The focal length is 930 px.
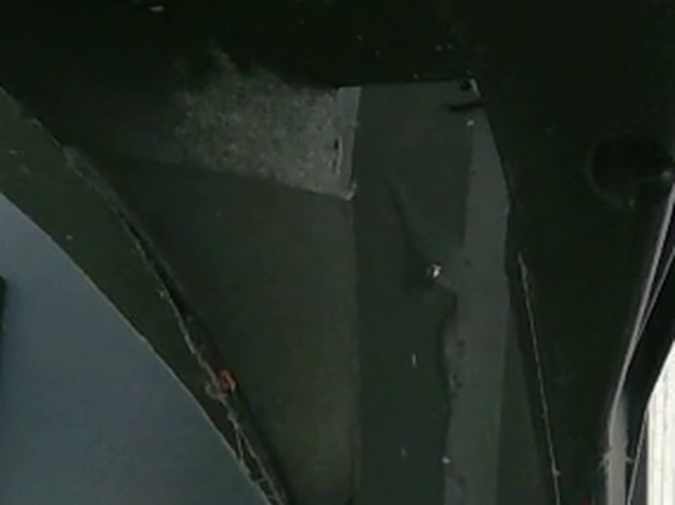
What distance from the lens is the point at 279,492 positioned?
136 mm

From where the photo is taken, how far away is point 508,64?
8.1 cm

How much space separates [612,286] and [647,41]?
3.3cm

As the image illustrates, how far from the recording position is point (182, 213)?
120 mm

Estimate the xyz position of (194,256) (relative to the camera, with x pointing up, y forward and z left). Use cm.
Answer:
(0.0, 12.2, 1.8)

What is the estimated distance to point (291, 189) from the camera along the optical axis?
135 mm

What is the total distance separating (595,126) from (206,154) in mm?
56

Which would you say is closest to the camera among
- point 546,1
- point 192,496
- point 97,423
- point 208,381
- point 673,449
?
point 546,1

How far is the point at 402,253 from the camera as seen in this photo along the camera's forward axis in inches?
17.72

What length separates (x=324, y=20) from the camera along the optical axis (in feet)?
0.457

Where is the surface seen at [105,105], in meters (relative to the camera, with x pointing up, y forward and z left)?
(0.017, 0.113, 0.026)

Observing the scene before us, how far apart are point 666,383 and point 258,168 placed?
0.921 feet

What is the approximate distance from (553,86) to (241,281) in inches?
2.34

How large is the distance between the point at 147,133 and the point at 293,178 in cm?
2.6

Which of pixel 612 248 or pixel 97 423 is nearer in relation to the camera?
pixel 612 248

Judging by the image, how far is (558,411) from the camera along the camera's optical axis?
0.117 m

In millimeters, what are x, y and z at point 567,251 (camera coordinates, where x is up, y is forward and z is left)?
(0, 97, -25)

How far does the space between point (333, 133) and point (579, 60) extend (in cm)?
6.8

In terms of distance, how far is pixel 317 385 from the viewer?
0.141 metres

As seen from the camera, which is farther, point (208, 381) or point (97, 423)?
point (97, 423)

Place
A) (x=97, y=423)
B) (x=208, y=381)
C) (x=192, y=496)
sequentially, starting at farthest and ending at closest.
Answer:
1. (x=97, y=423)
2. (x=192, y=496)
3. (x=208, y=381)

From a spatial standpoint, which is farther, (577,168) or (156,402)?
(156,402)

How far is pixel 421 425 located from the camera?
1.368 ft
